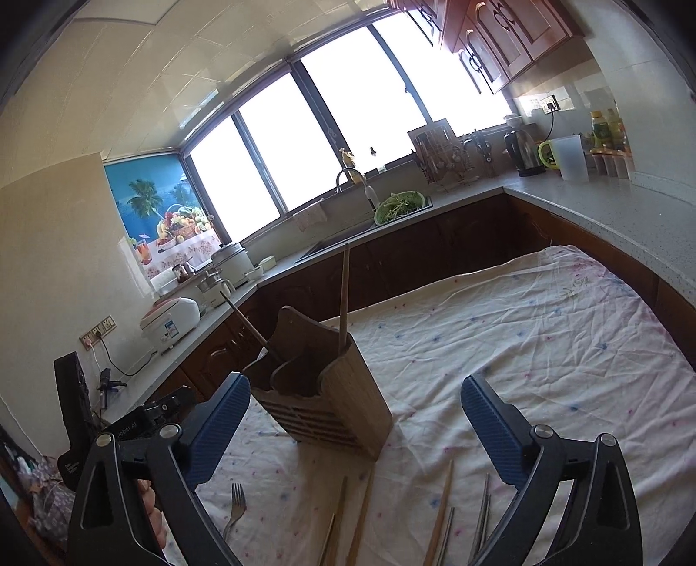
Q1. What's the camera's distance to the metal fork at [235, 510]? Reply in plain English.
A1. 259 millimetres, roughly.

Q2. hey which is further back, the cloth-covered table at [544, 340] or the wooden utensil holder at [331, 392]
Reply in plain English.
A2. the cloth-covered table

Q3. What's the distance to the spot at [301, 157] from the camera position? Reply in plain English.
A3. Depth: 1860 millimetres.

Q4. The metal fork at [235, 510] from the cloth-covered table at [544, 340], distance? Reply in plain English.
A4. Roughly 489 millimetres.

